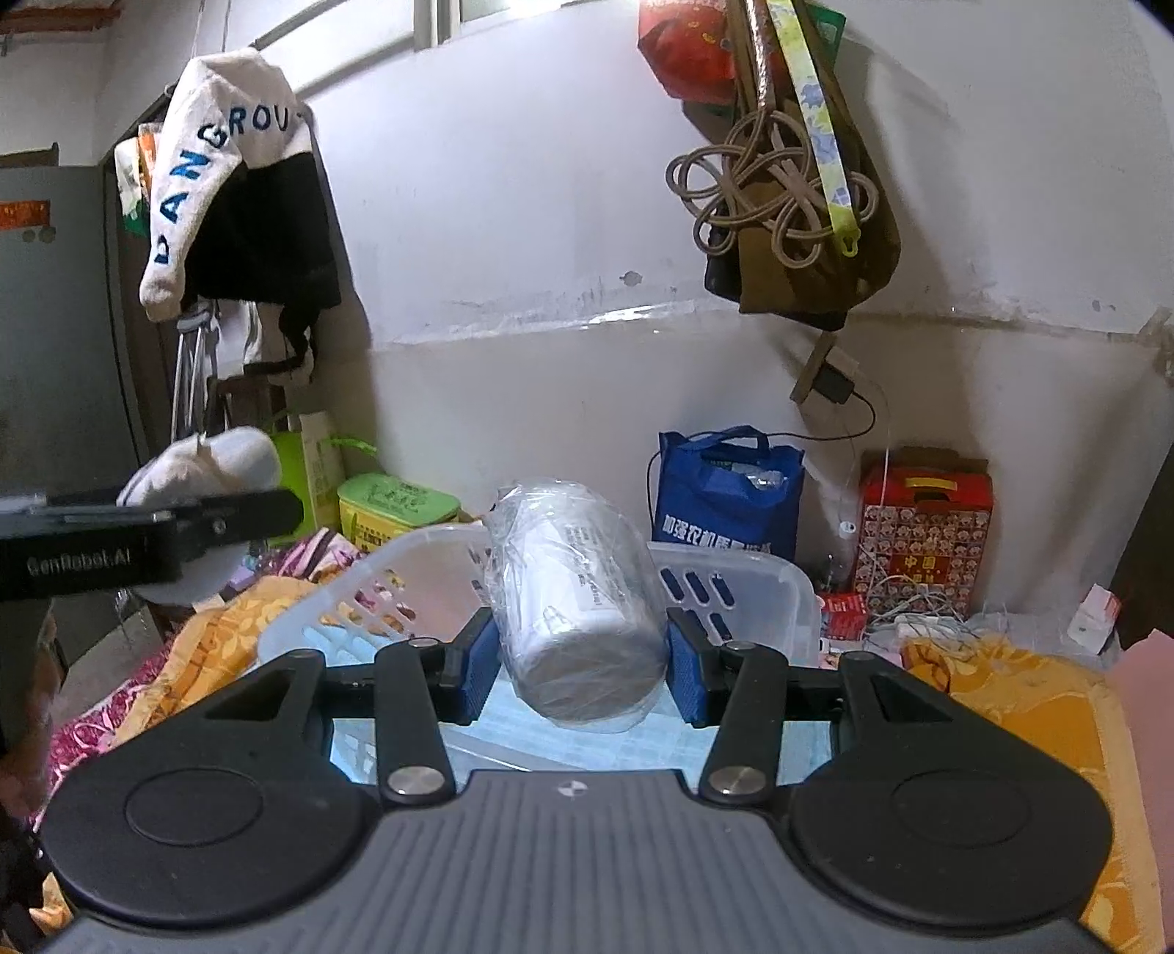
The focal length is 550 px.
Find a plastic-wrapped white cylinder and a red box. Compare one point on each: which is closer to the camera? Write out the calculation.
Plastic-wrapped white cylinder: pixel (577, 595), depth ≈ 11.9 cm
Red box: pixel (925, 522), depth ≈ 82.7 cm
Depths: 11.9 < 82.7
Closer: plastic-wrapped white cylinder
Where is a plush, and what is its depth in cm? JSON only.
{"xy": [206, 470], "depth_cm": 16.0}
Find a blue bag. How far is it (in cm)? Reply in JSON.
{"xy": [727, 492], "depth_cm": 84.5}
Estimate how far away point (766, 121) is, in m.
0.566
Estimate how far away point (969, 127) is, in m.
0.605
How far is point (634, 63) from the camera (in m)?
0.779
